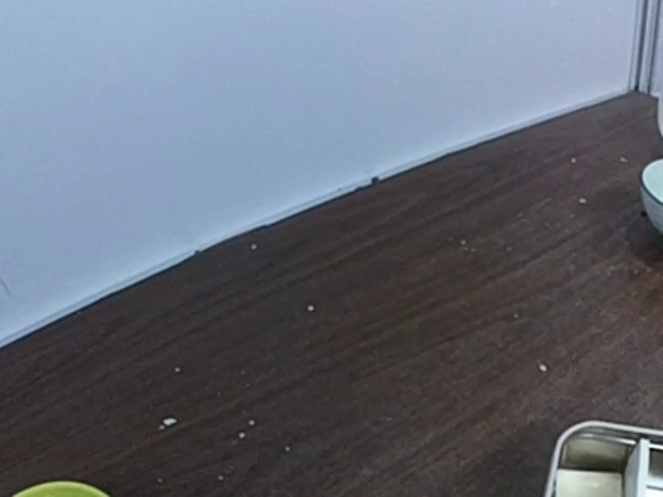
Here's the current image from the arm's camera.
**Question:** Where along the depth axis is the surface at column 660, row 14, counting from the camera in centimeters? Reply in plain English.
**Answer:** Looks like 70.9 cm.

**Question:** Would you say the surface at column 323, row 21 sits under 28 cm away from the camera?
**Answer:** no

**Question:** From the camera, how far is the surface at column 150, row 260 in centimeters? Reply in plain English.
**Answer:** 53.3 cm or so.

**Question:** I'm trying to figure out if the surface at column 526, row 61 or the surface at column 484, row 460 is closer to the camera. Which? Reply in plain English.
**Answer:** The closer one is the surface at column 484, row 460.

